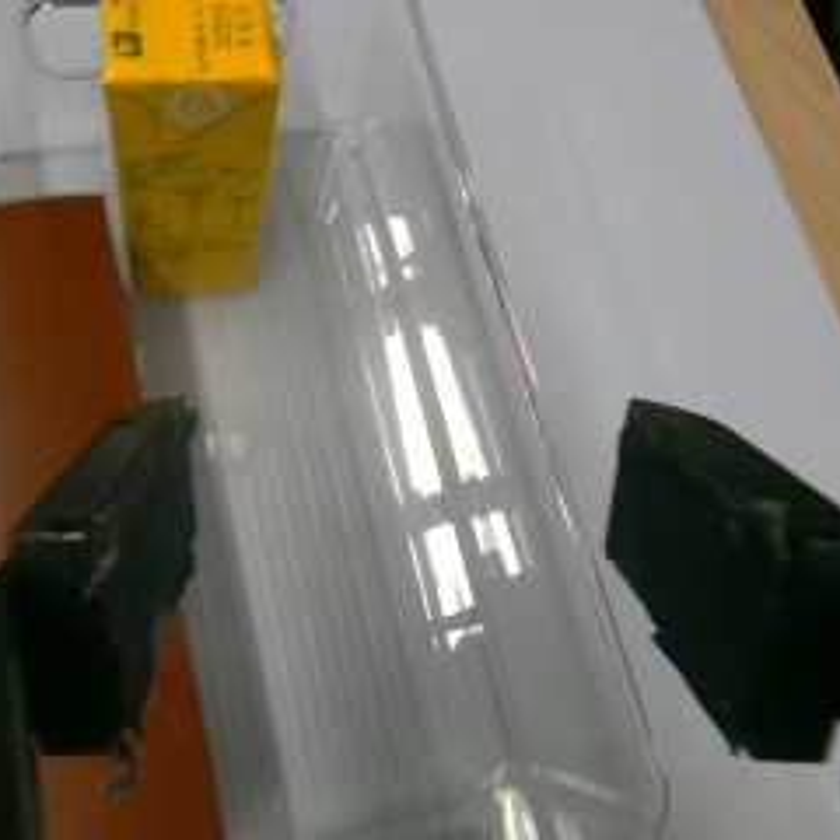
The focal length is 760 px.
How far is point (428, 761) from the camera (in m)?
0.243
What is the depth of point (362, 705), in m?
0.244
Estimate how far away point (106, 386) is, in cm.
19.8
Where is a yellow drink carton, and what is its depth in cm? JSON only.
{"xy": [190, 78], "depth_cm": 17.2}
